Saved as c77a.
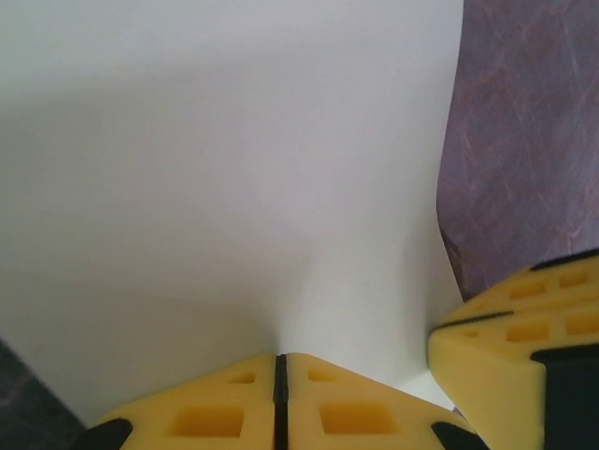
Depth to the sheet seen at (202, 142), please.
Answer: 7.8 cm.
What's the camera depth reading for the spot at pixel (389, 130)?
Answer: 11.0 cm.
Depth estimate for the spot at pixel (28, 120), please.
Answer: 6.1 cm.
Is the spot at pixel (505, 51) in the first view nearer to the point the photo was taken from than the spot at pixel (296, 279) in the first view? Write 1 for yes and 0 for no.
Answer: 0
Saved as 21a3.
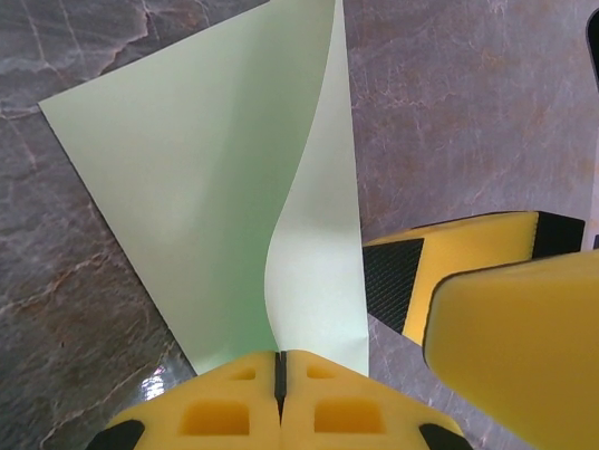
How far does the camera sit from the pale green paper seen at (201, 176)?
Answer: 9.7 cm.
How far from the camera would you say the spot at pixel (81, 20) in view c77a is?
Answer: 6.3 cm.
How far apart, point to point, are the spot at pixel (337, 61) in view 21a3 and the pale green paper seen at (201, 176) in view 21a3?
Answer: 6.0 cm.
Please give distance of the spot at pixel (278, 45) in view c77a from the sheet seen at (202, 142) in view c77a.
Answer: 2.6 cm.
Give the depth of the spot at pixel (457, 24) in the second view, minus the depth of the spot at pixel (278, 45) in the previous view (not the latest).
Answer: 10.8 cm.
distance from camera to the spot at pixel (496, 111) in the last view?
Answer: 24.3 cm.
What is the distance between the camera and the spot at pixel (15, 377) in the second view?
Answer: 7.3 cm.
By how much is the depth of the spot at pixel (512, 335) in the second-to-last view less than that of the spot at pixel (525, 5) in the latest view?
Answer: 14.8 cm.
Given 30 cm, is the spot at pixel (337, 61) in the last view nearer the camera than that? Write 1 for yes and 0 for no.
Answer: 1
